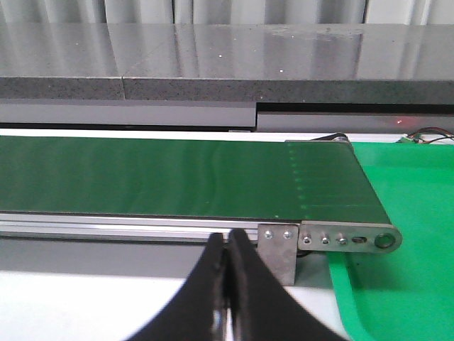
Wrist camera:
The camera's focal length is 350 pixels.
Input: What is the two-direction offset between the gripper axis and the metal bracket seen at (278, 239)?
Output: Right: 4.2 cm, down: 9.6 cm
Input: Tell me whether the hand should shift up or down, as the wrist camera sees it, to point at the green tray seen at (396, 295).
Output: Down
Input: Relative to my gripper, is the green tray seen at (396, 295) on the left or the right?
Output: Right
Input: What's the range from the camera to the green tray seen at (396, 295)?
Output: About 30.8 cm
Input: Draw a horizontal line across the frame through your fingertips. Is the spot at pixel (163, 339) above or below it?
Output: Below
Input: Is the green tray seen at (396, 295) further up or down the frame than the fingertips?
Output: Down
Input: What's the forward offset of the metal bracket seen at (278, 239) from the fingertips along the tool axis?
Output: About 15.9 cm
